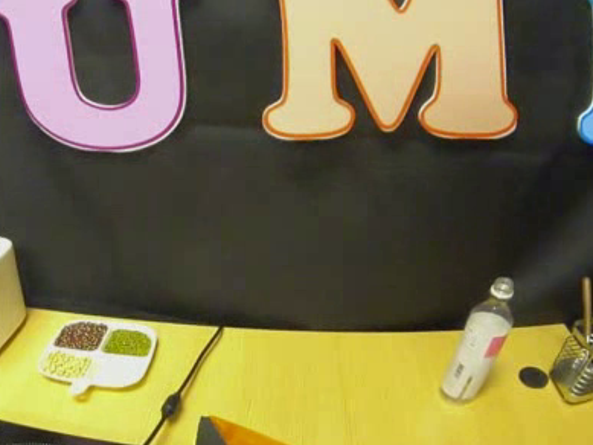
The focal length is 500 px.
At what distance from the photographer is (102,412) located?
520 mm

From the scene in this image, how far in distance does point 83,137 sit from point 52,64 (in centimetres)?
12.5

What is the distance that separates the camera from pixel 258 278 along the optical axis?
0.707 meters

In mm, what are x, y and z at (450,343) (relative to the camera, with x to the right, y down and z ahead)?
(268, 210, 750)

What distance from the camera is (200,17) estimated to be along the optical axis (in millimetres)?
555

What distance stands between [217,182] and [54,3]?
0.355m

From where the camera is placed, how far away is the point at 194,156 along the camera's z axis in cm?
62.7

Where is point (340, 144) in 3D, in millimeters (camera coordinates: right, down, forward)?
(62, -112, 631)

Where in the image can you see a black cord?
(176,396)

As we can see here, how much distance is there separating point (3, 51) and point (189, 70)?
0.274 metres

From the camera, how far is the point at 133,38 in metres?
0.561

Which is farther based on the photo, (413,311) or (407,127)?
(413,311)

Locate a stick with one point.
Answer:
[587,305]

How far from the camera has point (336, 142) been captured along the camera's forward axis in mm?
629

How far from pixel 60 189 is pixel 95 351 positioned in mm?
275

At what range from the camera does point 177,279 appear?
2.301ft

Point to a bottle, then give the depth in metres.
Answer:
[476, 360], 0.581 metres

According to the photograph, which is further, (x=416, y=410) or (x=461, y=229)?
(x=461, y=229)

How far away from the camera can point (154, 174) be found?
0.635 meters
